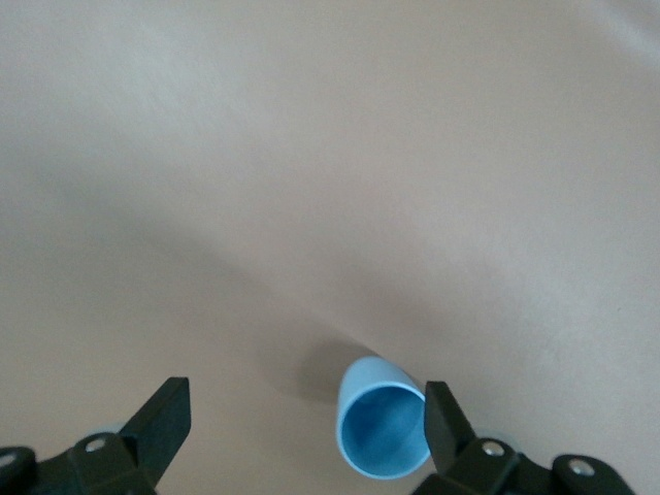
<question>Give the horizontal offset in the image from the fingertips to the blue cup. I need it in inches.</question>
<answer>right 3</answer>
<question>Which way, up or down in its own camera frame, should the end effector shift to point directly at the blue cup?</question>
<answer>down</answer>
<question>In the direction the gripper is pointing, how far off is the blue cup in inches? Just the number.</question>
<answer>7</answer>
